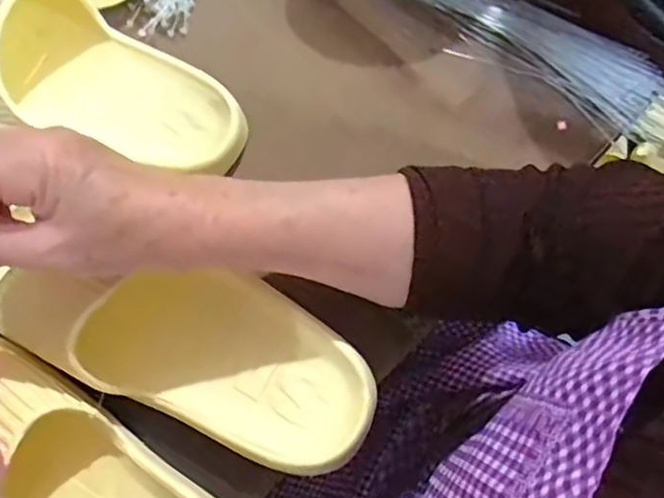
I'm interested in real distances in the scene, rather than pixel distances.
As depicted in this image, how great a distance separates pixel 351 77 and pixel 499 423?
25.9 cm

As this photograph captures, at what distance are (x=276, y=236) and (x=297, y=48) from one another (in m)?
0.195

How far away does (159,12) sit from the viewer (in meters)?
0.454

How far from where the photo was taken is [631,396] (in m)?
0.215

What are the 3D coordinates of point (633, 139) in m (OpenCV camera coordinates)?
(0.209, -0.076, 0.435)

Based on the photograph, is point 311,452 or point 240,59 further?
point 240,59

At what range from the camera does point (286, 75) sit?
0.448 meters

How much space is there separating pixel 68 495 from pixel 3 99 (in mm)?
235

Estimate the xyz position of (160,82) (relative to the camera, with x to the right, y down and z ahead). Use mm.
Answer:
(-113, -110, 423)

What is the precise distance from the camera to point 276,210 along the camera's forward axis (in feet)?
1.054

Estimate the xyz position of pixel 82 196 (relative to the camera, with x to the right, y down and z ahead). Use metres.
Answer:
(-0.109, -0.023, 0.283)

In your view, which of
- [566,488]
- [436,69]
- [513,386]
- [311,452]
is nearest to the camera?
[566,488]

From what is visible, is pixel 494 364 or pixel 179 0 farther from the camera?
pixel 494 364

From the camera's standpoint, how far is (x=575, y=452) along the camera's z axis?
0.755ft

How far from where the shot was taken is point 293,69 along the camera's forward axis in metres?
0.449

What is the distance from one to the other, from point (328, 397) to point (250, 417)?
4.4 cm

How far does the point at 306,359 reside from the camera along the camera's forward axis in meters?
0.371

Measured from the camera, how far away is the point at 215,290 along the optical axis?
0.363 metres

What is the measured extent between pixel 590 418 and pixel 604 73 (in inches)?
11.45

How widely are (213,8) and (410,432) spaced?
1.221ft

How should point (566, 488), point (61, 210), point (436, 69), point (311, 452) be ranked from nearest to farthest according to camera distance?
point (566, 488)
point (61, 210)
point (311, 452)
point (436, 69)

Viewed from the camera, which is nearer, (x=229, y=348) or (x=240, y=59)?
(x=229, y=348)

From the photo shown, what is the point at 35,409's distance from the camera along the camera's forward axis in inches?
12.46
